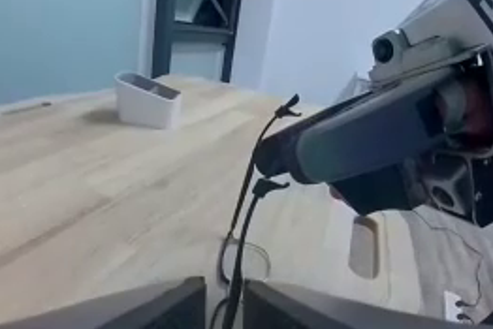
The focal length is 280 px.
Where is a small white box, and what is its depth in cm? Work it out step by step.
Location: (149, 102)
Endpoints: (115, 101), (181, 101)
Size in pixels = 181 − 115 = 66 px
Actual size ≈ 13.5 cm
Depth = focal length × actual size / size in pixels = 280 × 13.5 / 66 = 57.3 cm
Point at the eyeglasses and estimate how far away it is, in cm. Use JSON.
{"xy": [226, 290], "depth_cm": 22.7}
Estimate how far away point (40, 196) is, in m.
0.301
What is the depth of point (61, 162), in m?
0.383
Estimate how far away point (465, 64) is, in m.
0.122
